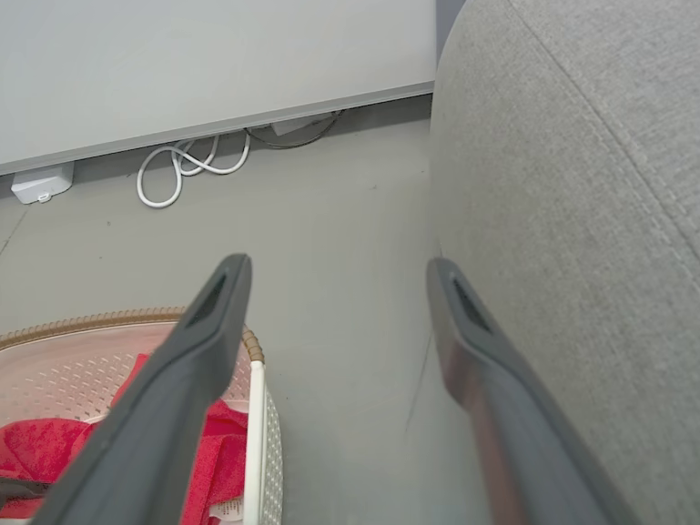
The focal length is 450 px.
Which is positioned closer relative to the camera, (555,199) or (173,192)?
(555,199)

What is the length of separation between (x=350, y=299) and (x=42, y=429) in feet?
1.077

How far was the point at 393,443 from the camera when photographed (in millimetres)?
430

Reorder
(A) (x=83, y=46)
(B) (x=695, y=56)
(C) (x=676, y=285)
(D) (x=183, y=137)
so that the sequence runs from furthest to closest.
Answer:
(D) (x=183, y=137), (A) (x=83, y=46), (B) (x=695, y=56), (C) (x=676, y=285)

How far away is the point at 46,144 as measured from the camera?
2.226 feet

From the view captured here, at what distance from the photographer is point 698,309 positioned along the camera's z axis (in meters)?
0.126

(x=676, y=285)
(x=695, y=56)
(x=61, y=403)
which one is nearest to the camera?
(x=676, y=285)

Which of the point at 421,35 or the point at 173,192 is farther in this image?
the point at 173,192

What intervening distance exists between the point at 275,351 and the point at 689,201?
0.433 metres

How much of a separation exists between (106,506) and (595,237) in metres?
0.165

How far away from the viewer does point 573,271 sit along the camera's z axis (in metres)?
0.169

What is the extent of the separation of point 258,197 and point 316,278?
189 millimetres

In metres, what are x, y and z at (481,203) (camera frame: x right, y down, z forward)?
(0.075, -0.034, 0.254)

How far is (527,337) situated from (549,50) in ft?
0.460

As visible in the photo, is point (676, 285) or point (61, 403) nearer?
point (676, 285)

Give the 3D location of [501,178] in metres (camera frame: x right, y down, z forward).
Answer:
(0.077, -0.043, 0.226)

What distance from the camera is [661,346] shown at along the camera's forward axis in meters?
0.132

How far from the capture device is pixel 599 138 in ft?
0.567

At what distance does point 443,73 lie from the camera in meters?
0.341

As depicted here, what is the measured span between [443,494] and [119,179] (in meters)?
0.693

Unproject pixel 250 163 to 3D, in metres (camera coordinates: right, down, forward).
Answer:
(-0.165, -0.165, 0.730)

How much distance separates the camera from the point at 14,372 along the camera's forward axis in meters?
0.390

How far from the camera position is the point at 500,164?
9.02 inches
